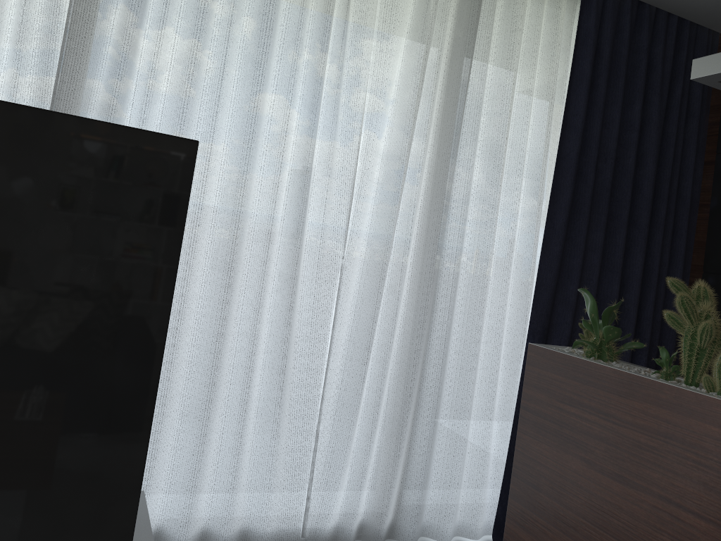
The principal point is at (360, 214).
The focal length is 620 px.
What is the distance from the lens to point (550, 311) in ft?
9.13

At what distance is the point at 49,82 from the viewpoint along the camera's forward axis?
6.76 ft

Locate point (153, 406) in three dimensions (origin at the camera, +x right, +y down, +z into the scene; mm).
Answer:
(-303, 280, 910)

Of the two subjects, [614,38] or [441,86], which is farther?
[614,38]

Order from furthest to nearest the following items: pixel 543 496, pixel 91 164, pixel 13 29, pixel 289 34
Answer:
1. pixel 289 34
2. pixel 13 29
3. pixel 543 496
4. pixel 91 164

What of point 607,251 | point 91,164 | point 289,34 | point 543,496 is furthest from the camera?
point 607,251

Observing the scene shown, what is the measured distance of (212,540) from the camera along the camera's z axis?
2263mm

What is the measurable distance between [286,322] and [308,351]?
0.17m

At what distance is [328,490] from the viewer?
2431 mm

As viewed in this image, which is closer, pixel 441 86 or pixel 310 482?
pixel 310 482

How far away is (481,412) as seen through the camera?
2.73 meters

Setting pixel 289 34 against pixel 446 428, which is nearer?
pixel 289 34

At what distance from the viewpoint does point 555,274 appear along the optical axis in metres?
2.79

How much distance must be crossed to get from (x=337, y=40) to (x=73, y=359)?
1.83m

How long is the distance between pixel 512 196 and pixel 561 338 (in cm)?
68

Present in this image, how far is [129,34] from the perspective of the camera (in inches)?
82.0

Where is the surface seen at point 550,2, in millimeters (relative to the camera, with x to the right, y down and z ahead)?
(881, -983, 2878)

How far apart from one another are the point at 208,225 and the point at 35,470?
147 cm

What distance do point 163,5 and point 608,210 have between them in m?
2.11

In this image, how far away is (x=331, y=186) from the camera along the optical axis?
8.01ft

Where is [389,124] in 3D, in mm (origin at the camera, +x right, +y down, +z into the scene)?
(121, -377, 2585)

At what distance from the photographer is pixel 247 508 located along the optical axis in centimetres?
233

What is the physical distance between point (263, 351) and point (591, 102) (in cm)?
187
